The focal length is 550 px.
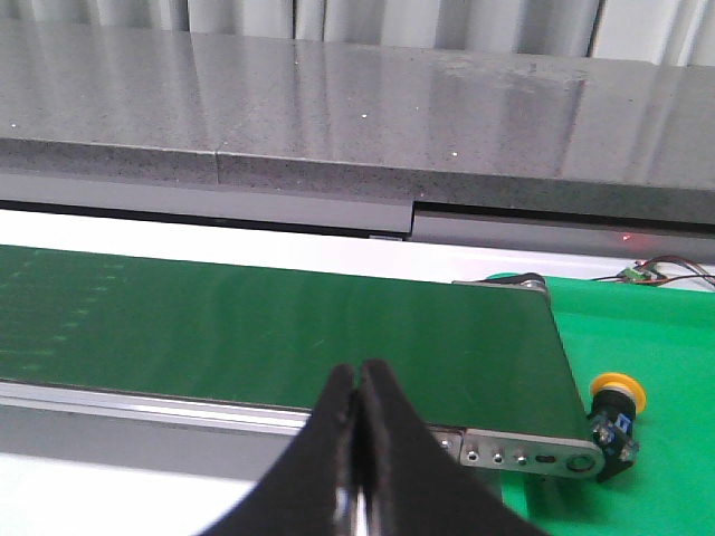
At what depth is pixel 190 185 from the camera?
0.628m

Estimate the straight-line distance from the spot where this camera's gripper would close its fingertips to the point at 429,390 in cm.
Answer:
24.6

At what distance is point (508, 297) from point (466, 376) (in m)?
0.102

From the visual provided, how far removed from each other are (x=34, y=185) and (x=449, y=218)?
48.4 cm

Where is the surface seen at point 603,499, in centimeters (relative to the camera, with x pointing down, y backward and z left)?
(16.1, -36.5, -16.4)

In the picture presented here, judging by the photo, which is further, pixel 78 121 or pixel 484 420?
pixel 78 121

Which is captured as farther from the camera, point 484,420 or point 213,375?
point 213,375

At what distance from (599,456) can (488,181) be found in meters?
0.327

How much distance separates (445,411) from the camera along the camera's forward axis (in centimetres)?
33.7

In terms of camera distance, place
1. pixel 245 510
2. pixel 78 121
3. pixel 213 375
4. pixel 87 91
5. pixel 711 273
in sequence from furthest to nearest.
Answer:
pixel 87 91 → pixel 78 121 → pixel 711 273 → pixel 213 375 → pixel 245 510

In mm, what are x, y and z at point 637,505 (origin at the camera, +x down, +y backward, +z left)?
(163, -362, -185)

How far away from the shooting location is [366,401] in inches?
3.72

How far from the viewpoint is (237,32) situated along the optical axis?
111.5 cm

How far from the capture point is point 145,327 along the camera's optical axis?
39.4cm

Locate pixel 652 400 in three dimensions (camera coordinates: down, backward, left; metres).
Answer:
(0.116, -0.443, -0.239)

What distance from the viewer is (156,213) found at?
65.7 centimetres

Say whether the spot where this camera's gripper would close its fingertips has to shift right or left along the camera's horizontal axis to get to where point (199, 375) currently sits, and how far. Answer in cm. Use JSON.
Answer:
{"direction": "left", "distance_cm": 10.2}

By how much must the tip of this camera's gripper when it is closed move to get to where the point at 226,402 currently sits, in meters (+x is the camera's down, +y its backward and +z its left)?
(0.058, -0.221, 0.081)

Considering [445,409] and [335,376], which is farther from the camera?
[445,409]

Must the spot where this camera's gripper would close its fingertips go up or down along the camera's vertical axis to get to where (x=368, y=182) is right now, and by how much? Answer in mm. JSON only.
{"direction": "up", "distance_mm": 111}

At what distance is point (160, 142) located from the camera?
2.016ft

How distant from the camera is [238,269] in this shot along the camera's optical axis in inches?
18.01

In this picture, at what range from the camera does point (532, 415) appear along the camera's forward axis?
0.336m

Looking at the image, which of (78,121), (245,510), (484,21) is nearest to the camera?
(245,510)

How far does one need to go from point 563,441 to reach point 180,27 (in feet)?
3.529

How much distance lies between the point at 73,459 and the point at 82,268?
0.491 feet
